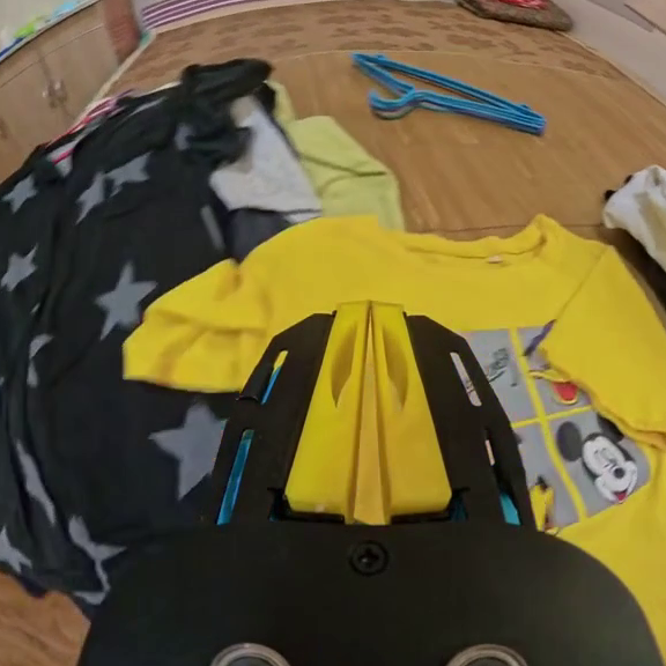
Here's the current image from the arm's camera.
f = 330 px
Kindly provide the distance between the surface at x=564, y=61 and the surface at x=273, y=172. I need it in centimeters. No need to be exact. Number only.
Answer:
137
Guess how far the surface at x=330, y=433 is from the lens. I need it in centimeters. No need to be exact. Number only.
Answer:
8
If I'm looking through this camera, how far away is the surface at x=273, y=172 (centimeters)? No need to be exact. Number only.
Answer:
38
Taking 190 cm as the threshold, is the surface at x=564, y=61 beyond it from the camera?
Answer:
Nope
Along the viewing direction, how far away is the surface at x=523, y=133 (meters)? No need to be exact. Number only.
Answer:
0.52
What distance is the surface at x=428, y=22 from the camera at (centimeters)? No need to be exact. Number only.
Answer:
96
